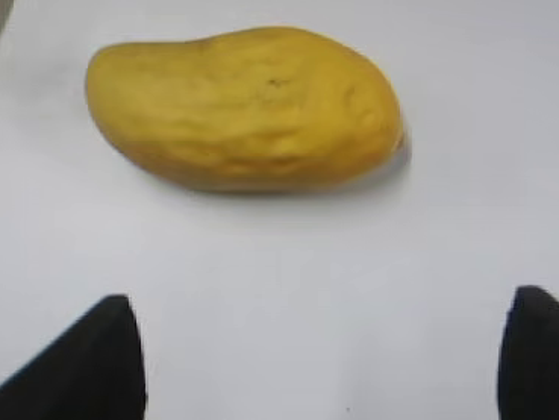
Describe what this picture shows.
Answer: A yellow, mango-like fruit with a wrinkled surface lies on a plain white surface, with two dark gripper fingers at the lower edges of the view.
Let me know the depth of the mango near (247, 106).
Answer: 253 millimetres.
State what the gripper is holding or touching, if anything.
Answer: Nothing
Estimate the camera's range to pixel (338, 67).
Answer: 256 millimetres.
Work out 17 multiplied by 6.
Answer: 102
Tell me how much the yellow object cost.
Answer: Can't tell from the photo
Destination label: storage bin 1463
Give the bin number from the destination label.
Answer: The bin number is 1463.
